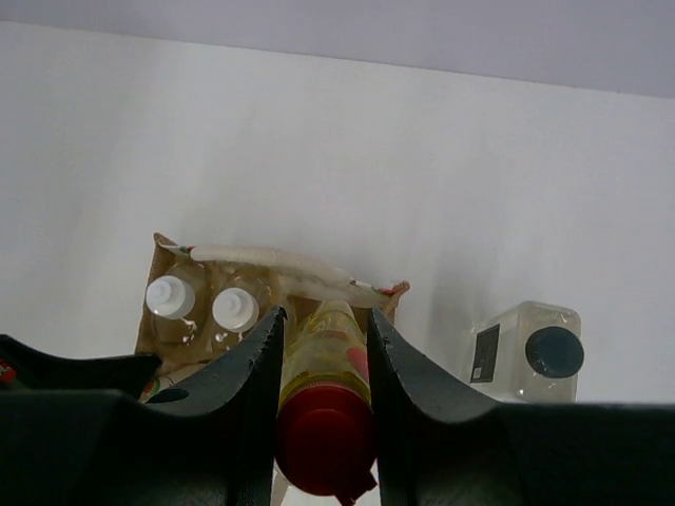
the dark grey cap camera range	11.2 inches
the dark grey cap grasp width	1.5 inches
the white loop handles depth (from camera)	13.6 inches
